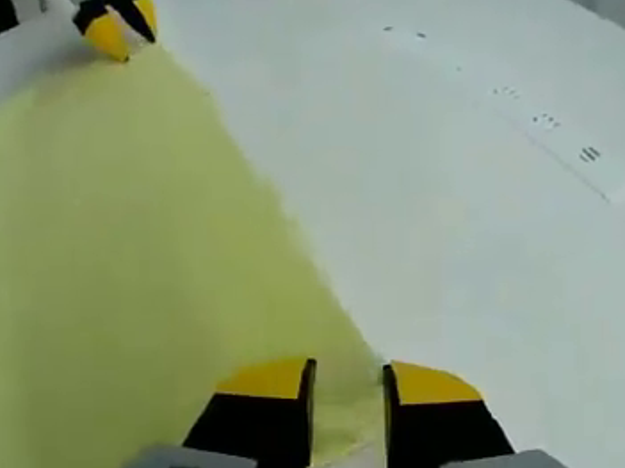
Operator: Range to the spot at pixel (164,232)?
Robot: around 16.9 cm
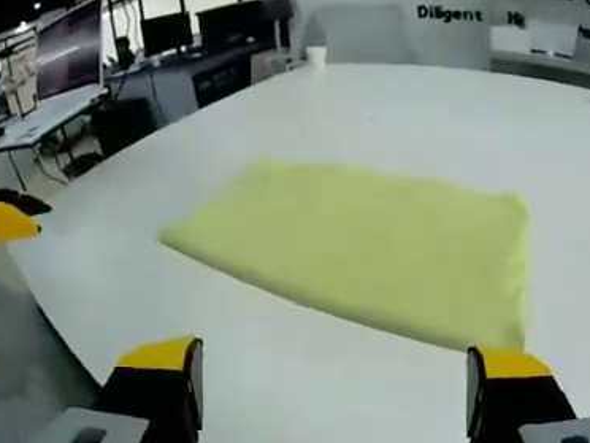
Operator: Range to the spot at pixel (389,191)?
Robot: around 37.8 cm
